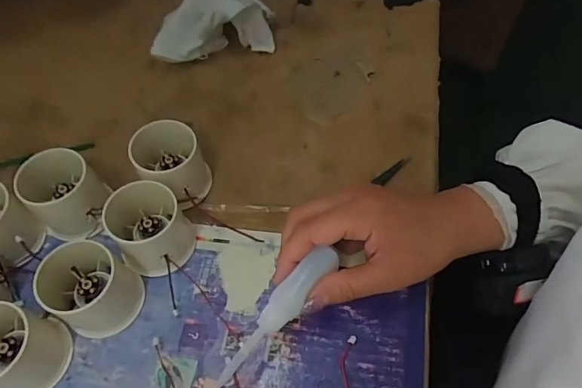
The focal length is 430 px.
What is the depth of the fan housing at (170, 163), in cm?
34.4
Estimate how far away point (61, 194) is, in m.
0.308
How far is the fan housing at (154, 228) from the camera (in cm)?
31.6
